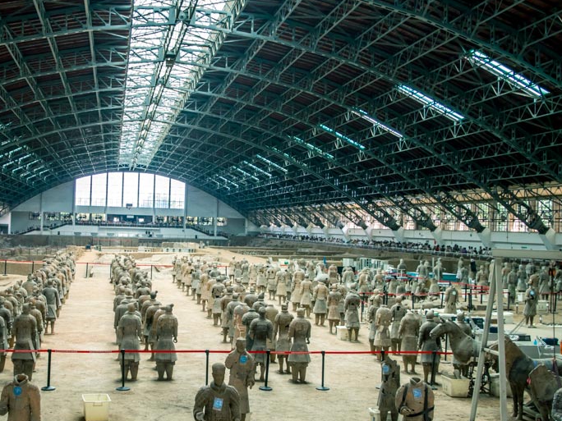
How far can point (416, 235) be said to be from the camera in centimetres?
5806

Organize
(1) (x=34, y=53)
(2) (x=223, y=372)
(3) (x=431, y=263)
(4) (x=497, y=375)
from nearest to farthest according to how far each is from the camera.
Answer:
(2) (x=223, y=372) → (4) (x=497, y=375) → (1) (x=34, y=53) → (3) (x=431, y=263)

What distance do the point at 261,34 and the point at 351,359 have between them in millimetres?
16583

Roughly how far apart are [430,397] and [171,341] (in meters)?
6.82

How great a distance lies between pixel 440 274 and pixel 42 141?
35174 mm

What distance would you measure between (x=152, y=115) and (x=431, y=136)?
70.1 ft

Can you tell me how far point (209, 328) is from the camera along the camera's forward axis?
66.1ft

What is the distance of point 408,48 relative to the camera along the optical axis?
90.8 feet

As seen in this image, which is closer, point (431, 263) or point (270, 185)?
point (431, 263)

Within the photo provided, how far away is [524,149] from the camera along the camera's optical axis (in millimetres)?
33196

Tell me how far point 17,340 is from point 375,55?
23.0 metres

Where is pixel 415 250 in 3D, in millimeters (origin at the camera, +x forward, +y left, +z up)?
(54342, -11419, -3520)

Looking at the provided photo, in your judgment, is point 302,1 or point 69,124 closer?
point 302,1

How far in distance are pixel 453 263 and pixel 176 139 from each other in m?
32.5

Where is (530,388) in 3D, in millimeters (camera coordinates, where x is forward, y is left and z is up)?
(10431, -4014, -2916)

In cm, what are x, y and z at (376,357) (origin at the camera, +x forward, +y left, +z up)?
(1666, -253, -396)

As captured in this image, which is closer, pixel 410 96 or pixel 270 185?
pixel 410 96

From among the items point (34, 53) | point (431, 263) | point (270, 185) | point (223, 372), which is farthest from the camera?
point (270, 185)

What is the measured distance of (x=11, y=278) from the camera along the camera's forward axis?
3250cm

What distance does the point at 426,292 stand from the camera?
2731cm

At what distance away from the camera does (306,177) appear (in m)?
61.1

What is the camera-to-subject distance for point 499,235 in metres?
47.4

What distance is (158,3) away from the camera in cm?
2750
